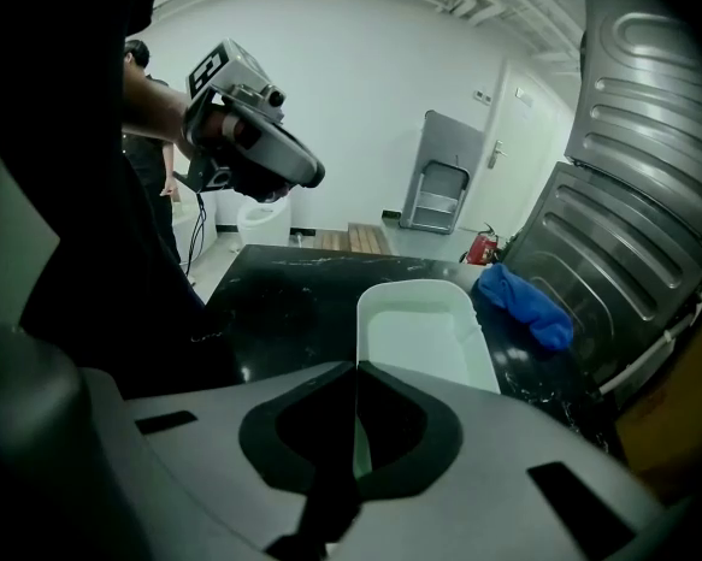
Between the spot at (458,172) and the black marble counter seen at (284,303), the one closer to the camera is the black marble counter seen at (284,303).
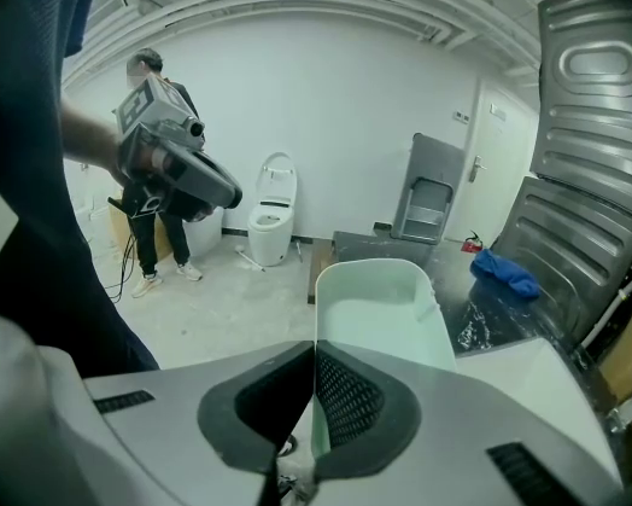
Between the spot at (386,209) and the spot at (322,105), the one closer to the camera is the spot at (322,105).
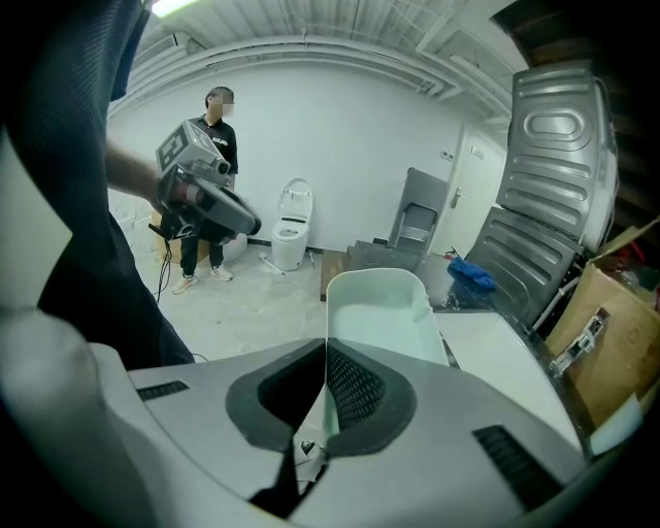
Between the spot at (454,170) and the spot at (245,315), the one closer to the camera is the spot at (245,315).
